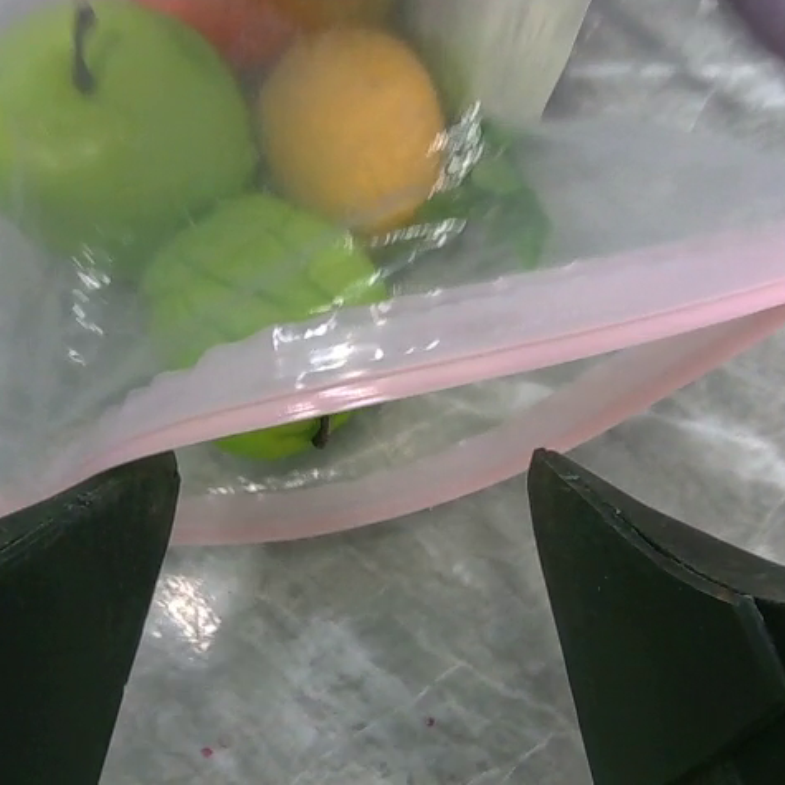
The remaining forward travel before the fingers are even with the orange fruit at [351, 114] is 9.3 cm.
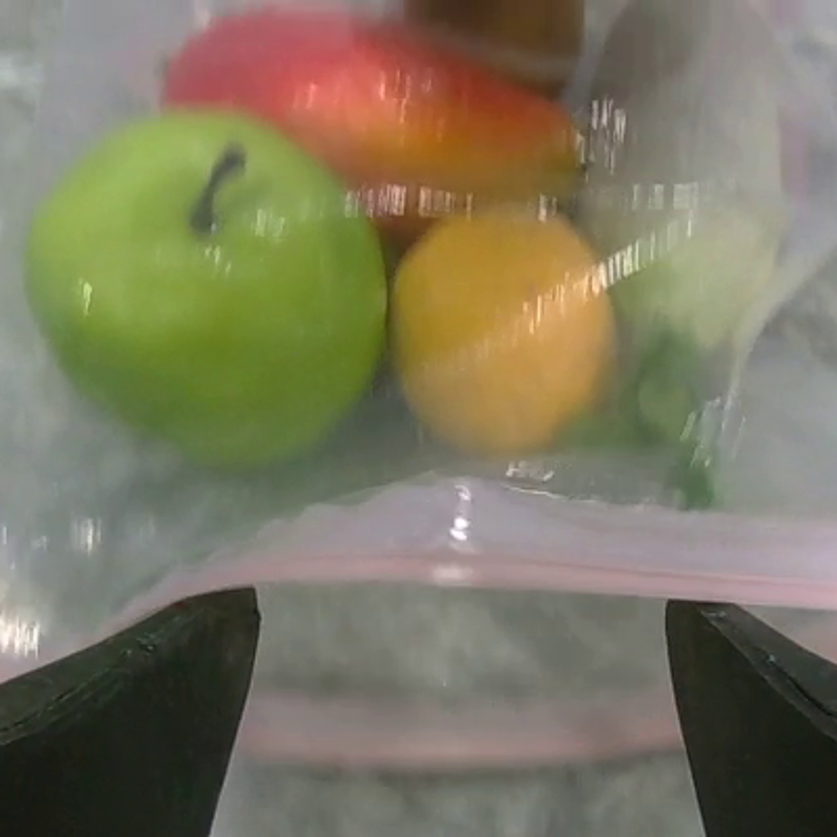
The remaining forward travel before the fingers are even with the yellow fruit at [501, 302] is 9.1 cm.
